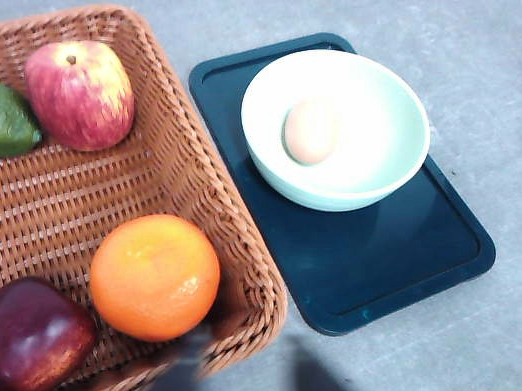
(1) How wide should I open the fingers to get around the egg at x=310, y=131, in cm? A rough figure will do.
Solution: Maybe 5 cm.
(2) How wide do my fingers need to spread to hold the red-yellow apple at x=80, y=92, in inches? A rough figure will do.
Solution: roughly 3 in
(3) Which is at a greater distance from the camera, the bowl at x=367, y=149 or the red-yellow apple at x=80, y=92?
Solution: The more distant is the bowl.
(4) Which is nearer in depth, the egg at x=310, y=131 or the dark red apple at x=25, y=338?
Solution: Looks like the dark red apple.
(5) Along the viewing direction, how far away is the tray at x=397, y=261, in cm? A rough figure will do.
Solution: About 34 cm from the camera.
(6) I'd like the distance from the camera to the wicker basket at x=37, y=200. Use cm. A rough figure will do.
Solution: I'd say 33 cm.
